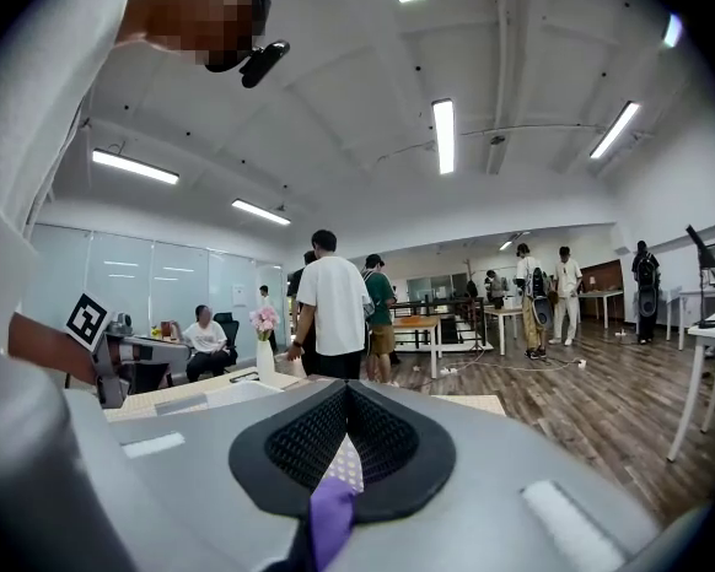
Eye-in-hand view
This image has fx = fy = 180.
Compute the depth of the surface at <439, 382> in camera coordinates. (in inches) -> approximately 82.7 in
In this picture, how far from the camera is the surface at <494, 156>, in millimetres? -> approximately 2402 mm
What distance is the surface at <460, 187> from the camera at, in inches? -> approximately 123.9 in
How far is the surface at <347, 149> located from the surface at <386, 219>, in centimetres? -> approximately 161.2 cm
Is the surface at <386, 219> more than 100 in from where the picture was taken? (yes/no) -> yes
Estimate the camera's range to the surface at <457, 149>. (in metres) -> approximately 2.568 m
